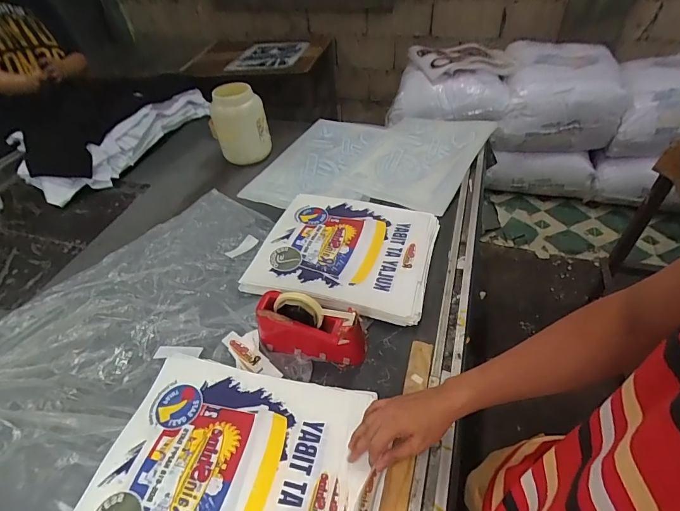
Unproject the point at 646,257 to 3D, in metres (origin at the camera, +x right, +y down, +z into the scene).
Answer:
(1.456, 0.008, 1.803)

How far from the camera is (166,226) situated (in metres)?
1.06

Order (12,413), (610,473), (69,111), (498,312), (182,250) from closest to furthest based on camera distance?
1. (610,473)
2. (12,413)
3. (182,250)
4. (69,111)
5. (498,312)

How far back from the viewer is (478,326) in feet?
5.39

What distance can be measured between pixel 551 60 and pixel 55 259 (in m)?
1.98

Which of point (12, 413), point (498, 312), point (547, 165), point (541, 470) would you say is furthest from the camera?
point (547, 165)

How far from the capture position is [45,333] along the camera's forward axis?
32.37 inches

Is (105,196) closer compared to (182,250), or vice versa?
(182,250)

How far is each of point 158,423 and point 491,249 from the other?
1653 millimetres

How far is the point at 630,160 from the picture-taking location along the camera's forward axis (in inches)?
69.59

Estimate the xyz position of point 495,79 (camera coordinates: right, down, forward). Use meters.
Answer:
(0.692, -0.782, 1.686)

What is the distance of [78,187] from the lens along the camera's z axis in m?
1.26

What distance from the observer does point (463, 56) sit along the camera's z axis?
5.627ft

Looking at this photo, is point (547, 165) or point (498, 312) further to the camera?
point (547, 165)

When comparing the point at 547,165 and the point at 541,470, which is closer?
the point at 541,470

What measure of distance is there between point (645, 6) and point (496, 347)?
1618 mm

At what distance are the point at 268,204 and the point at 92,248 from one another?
490mm

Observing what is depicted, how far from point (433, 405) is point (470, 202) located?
0.60 m

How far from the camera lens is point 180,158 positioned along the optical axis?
55.73 inches

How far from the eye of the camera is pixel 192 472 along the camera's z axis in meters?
0.57

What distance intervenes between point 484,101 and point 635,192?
91.4 cm

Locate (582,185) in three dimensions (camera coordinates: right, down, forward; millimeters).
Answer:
(1227, -354, 1916)

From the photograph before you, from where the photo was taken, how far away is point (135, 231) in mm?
1118
